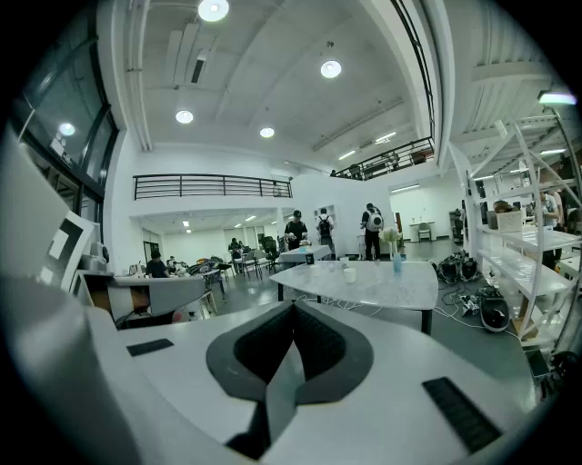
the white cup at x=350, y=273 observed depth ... 0.773 meters.
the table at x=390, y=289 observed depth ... 0.576 meters.
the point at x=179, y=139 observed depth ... 3.527 meters.
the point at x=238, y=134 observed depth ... 4.920 meters.
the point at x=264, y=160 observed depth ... 6.092 meters.
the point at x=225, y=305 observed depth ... 2.248 meters.
